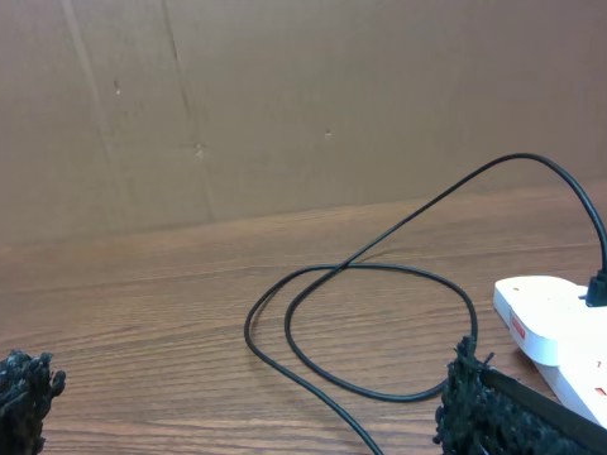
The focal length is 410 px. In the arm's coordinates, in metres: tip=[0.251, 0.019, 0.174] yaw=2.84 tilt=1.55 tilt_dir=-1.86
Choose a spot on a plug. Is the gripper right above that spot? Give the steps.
Plug: pixel (601, 295)
Going straight down, the gripper lands: below the picture
Offset right in the picture ≈ 0.210 m
Offset up in the picture ≈ 0.153 m
Picture right, in the arm's axes = (cos(yaw), sin(yaw)) = (cos(2.84), sin(2.84)) = (-0.955, 0.297)
Picture up, in the arm's axes = (-sin(yaw), cos(yaw)) = (-0.297, -0.955)
Move = offset right × picture right + offset up × picture up = 0.210 × (-0.955, 0.297) + 0.153 × (-0.297, -0.955) = (-0.246, -0.084) m
Target = tip + move = (0.251, 0.019) + (-0.246, -0.084) = (0.005, -0.065) m
Distance to move = √((-0.246)² + (-0.084)²) = 0.260 m
Lined up (within 0.02 m)? 0.260 ≥ 0.02, so no
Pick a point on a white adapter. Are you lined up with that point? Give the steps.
White adapter: pixel (581, 340)
Going straight down, the gripper lands: below the picture
Offset right in the picture ≈ 0.191 m
Offset up in the picture ≈ 0.137 m
Picture right, in the arm's axes = (cos(yaw), sin(yaw)) = (cos(2.84), sin(2.84)) = (-0.955, 0.297)
Picture up, in the arm's axes = (-sin(yaw), cos(yaw)) = (-0.297, -0.955)
Move = offset right × picture right + offset up × picture up = 0.191 × (-0.955, 0.297) + 0.137 × (-0.297, -0.955) = (-0.223, -0.074) m
Target = tip + move = (0.251, 0.019) + (-0.223, -0.074) = (0.028, -0.055) m
Distance to move = √((-0.223)² + (-0.074)²) = 0.235 m
Lined up (within 0.02 m)? 0.235 ≥ 0.02, so no
